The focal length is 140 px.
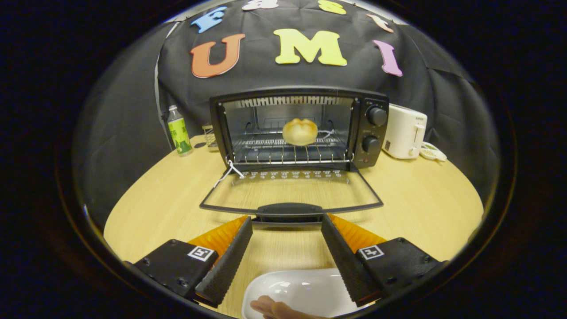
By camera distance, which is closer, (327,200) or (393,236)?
(393,236)

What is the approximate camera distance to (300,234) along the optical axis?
0.170 metres

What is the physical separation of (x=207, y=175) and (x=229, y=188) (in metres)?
0.091

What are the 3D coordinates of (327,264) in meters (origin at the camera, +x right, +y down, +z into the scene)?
(0.047, 0.139, 0.118)

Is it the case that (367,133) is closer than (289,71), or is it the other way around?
(367,133)

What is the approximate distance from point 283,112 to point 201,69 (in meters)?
0.559

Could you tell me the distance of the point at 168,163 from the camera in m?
0.380

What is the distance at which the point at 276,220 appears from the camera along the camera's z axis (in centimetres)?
15.8

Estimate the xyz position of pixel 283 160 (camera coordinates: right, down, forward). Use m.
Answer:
(-0.009, -0.002, 0.297)

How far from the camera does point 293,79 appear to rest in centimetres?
53.5

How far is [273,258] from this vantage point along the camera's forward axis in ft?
0.438

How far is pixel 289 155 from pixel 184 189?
25.9 cm

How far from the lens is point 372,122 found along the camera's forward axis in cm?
20.7

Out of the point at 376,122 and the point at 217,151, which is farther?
the point at 217,151

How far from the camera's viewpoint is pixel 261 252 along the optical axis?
142 millimetres

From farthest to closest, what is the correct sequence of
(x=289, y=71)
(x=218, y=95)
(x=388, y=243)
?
(x=289, y=71) → (x=218, y=95) → (x=388, y=243)

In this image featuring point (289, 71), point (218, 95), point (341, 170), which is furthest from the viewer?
point (289, 71)

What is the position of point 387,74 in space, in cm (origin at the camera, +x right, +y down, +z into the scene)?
(55.4, -55.3, 47.4)

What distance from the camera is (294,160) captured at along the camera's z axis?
0.971ft

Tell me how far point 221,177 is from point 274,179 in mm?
114

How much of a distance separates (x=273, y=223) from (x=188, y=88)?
821 mm

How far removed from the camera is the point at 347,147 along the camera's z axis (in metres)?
0.261

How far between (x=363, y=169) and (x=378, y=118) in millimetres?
151
